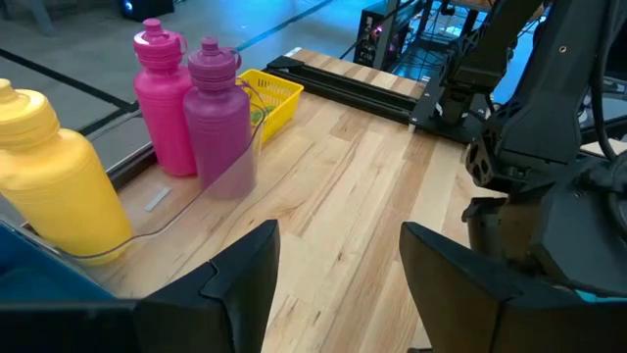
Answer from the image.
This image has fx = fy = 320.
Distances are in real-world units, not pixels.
Input: What is the distance between the spot at pixel column 117, row 93 and the spot at pixel column 41, row 36, measured point to point? Reply in plain English.
Output: About 1.28 m, straight-line.
Input: What is the distance between the spot at pixel column 24, row 278 and the spot at pixel column 381, row 67, measured point to point? Reply in plain English.
Output: About 1.98 m, straight-line.
Input: What is the distance between the spot at pixel column 283, row 20 and the spot at pixel column 313, row 337, measured point to point? Reply in plain English.
Output: About 3.66 m, straight-line.
